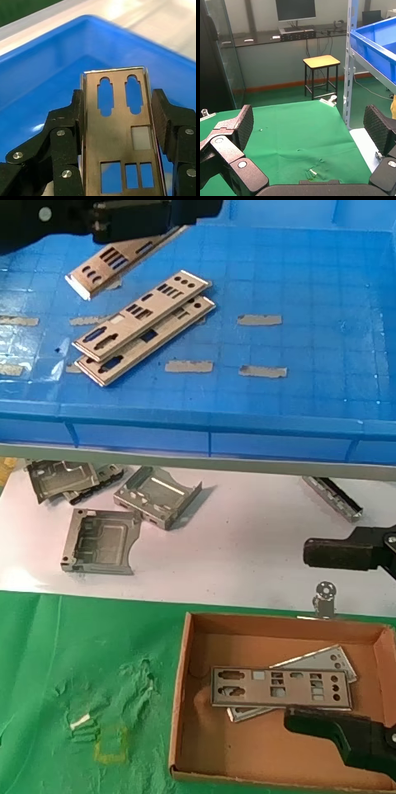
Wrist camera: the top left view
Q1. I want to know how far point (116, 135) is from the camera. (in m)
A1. around 0.154 m

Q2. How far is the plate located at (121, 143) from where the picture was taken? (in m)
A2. around 0.150 m

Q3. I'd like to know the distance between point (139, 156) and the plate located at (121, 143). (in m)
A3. around 0.012 m

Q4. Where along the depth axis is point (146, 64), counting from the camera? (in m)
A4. around 0.388 m

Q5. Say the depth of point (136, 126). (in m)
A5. around 0.157 m

